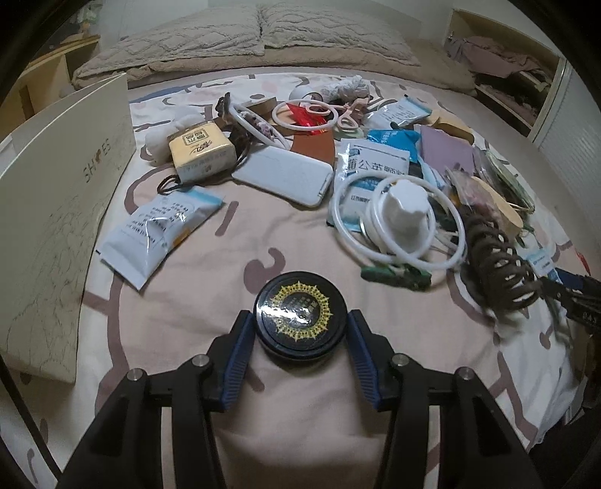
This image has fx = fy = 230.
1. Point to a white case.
(286, 175)
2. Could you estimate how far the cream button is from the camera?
no cream button in view
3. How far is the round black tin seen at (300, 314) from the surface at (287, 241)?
approx. 0.059 m
